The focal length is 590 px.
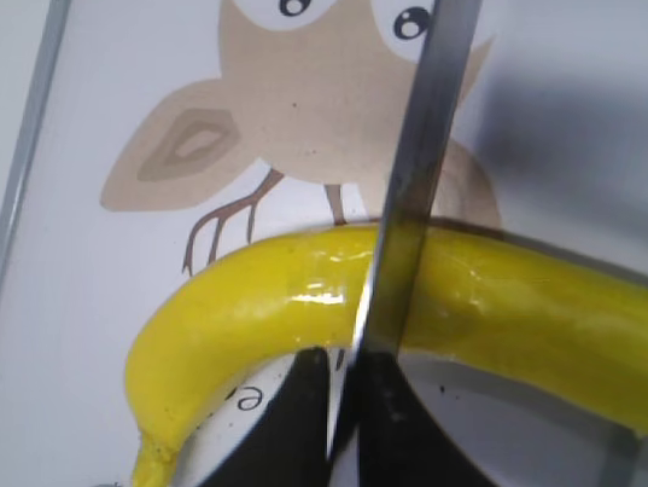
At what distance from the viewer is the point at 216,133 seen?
0.201 m

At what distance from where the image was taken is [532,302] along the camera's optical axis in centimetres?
14.8

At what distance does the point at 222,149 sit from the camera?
20.0cm

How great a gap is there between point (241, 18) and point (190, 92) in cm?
3.0

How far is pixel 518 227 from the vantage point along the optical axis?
181 mm

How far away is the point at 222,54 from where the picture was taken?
199 mm

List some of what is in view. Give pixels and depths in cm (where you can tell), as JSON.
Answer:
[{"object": "blade", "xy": [421, 149]}, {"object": "banana", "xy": [246, 306], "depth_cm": 16.8}]

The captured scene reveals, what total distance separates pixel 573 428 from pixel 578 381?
0.134ft

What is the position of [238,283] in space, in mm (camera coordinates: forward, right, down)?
(170, -24, 11)

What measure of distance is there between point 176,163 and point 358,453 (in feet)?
0.418

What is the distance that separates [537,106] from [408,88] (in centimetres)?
3.9

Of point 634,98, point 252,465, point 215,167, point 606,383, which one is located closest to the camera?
point 252,465

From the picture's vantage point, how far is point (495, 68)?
180 millimetres

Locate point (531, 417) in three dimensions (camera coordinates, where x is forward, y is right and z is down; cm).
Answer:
(18.2, 6.3, 5.3)

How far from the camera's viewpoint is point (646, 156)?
0.173 meters

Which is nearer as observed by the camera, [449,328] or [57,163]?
[449,328]

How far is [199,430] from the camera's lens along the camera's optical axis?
0.672ft

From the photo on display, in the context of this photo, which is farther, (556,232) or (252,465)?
(556,232)
